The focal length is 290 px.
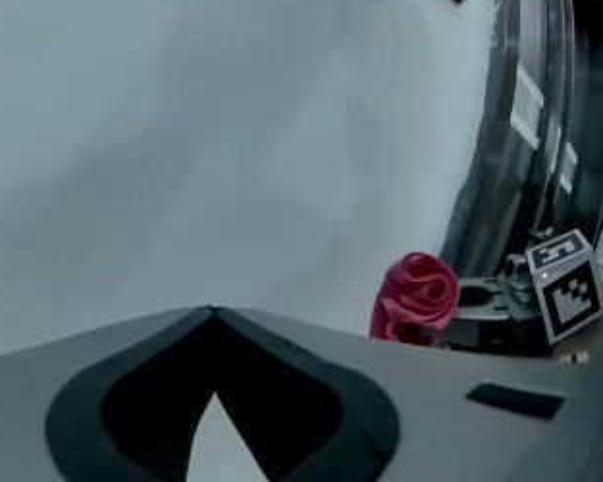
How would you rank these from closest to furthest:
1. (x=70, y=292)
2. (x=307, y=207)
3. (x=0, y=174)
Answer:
1. (x=0, y=174)
2. (x=70, y=292)
3. (x=307, y=207)

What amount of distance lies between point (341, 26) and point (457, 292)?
0.35m

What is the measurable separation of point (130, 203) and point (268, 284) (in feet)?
0.71

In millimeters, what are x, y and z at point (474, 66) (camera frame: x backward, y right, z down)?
(-494, 360, -307)

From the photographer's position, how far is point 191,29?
24.7 cm

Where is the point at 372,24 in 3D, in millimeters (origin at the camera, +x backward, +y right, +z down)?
(-359, 124, -303)

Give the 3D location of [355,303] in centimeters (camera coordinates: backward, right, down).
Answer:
(-51.6, 9.0, 10.5)

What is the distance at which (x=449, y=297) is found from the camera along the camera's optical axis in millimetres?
290

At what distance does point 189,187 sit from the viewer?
0.32 m

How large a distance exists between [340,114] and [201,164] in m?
0.20

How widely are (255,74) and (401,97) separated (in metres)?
0.25

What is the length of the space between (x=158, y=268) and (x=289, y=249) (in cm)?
17.5

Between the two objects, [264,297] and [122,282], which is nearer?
[122,282]

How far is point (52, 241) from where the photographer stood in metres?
0.26

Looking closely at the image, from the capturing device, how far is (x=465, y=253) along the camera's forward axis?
59.7 cm

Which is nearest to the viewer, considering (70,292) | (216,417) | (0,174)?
(0,174)

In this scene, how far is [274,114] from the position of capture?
33.4 cm

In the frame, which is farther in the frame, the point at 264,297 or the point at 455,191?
the point at 455,191

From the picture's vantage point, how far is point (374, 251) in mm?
494

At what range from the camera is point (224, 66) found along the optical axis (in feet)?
0.92

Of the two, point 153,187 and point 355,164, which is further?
point 355,164

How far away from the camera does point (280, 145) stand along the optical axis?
1.156ft

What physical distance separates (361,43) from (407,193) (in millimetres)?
250
